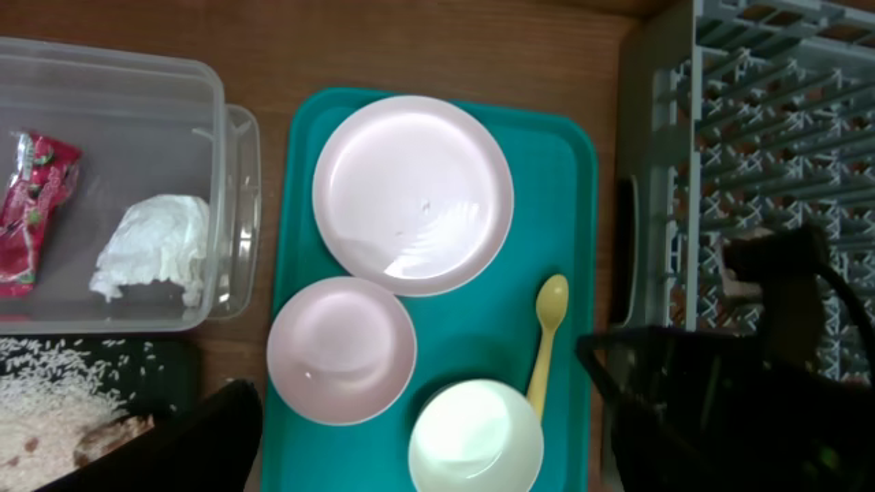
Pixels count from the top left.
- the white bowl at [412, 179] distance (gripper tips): 35 centimeters.
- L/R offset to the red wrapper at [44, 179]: Left by 29 centimeters.
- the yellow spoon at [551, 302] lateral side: Right.
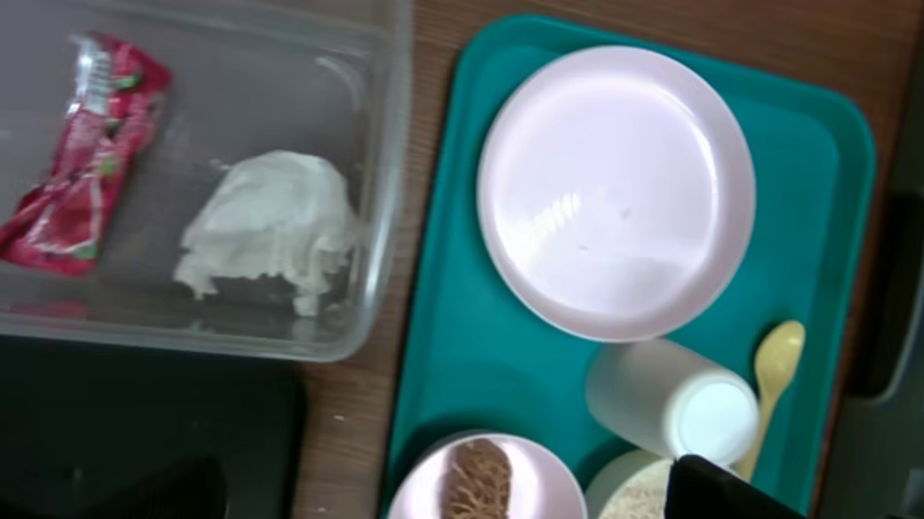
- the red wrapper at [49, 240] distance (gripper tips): 29 centimeters.
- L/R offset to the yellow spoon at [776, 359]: Right by 23 centimeters.
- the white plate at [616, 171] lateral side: Right.
